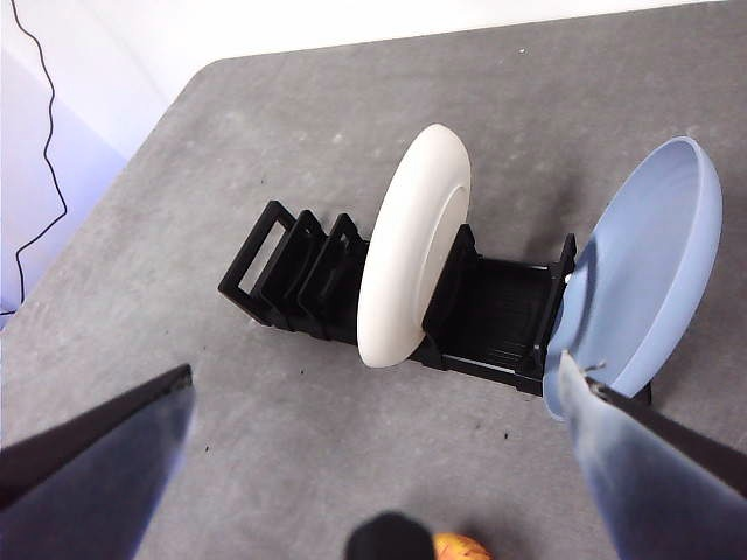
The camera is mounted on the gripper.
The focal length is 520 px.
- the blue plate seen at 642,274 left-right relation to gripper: right
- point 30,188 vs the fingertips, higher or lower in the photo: higher
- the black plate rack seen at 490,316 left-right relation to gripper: right
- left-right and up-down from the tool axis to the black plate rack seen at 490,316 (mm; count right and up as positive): (100, -135)
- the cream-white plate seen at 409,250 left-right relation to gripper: right
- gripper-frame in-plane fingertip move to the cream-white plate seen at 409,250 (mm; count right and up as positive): (17, -33)
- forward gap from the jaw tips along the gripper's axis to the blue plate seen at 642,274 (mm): 224
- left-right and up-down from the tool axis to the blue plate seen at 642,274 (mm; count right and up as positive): (179, -57)
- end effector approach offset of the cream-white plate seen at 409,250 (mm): 206
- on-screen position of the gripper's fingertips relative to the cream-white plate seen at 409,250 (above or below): below
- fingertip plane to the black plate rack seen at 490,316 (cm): 32
